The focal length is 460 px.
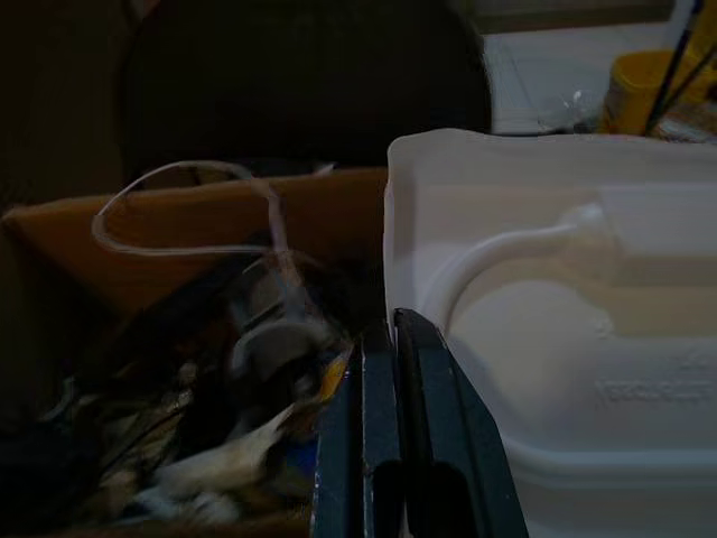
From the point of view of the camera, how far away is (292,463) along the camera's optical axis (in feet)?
1.009

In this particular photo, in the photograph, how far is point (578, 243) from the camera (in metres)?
0.134

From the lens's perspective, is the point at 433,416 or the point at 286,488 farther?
the point at 286,488

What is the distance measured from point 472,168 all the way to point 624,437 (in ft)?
0.285

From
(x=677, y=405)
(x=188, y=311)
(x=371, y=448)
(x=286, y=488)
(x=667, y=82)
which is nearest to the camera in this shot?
(x=371, y=448)

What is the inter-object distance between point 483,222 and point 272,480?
0.239 meters

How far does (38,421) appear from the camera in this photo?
16.85 inches

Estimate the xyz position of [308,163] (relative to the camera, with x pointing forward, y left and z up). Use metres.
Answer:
(0.450, 0.048, 0.099)

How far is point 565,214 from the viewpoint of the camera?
14.2 cm

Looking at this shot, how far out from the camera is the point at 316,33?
0.407 m

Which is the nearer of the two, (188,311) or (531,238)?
(531,238)

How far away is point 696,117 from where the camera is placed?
0.849 meters

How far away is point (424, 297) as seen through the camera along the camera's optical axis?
12.8 centimetres

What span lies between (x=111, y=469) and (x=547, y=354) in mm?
403

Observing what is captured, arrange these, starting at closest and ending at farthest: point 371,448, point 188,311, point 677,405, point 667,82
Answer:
point 371,448, point 677,405, point 188,311, point 667,82

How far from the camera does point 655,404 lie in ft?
0.385

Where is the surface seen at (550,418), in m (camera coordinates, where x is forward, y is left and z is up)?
(0.114, -0.049, -0.039)

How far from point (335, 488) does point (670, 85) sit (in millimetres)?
1308

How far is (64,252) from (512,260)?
0.453m

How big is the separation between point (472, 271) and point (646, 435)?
0.195 ft

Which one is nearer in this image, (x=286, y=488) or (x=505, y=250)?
(x=505, y=250)

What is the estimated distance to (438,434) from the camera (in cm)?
6.9

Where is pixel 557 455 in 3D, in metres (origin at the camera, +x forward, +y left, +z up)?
(0.107, -0.047, -0.046)
